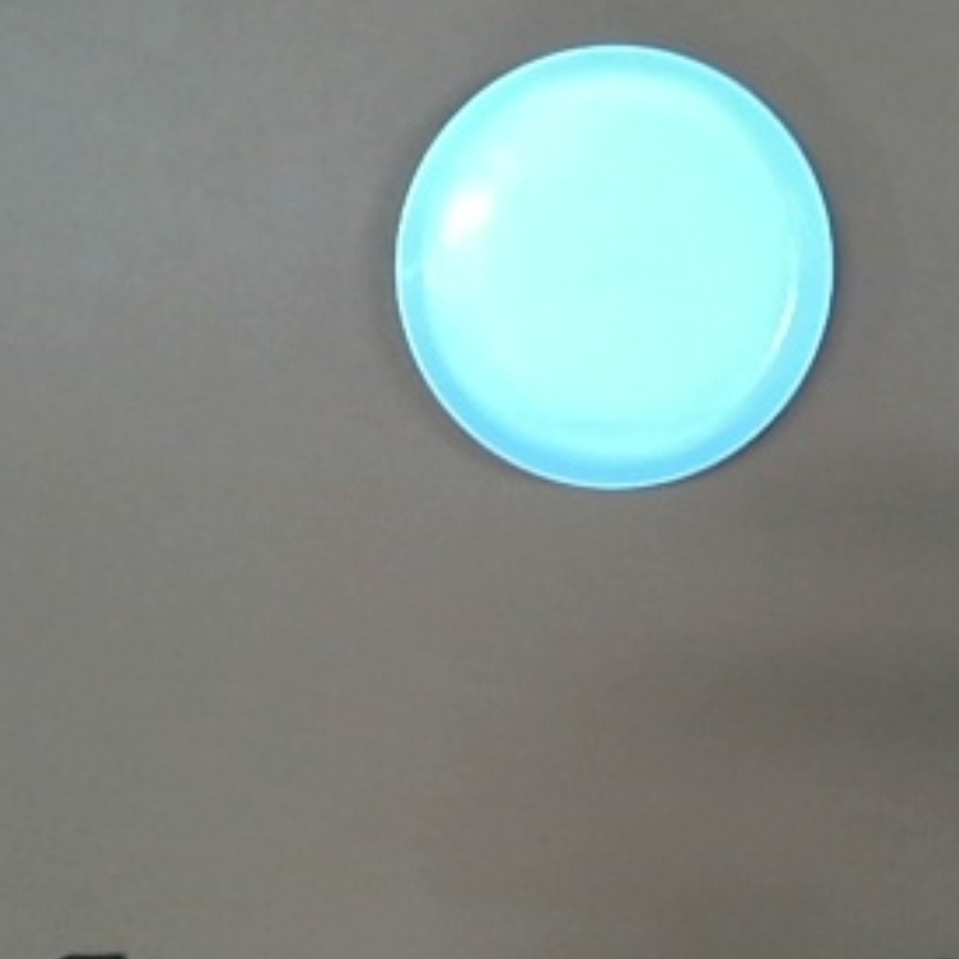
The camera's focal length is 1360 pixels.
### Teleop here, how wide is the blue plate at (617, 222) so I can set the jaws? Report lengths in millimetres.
186 mm

